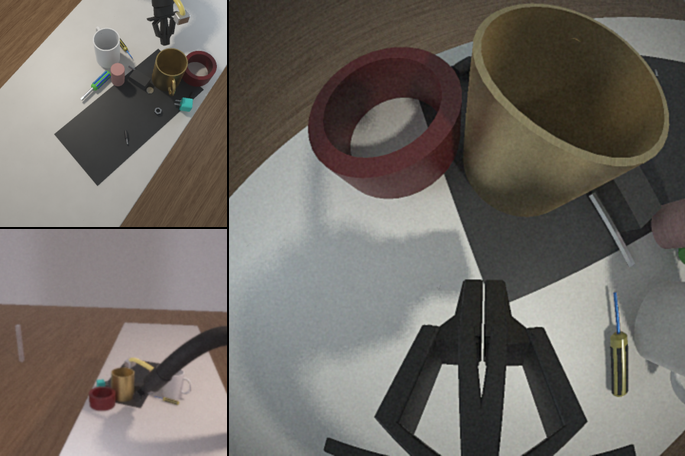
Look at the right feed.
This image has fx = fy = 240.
Is the plug at 462,66 or the surface at 588,168 the nearer one? Answer: the surface at 588,168
Please report the distance between the lens and the surface at 251,233. Answer: 6.6 inches
the depth at the mug at 563,99? Answer: 5.6 inches
does the surface at 306,188 sit closer to the lens than the surface at 644,214 does Answer: no
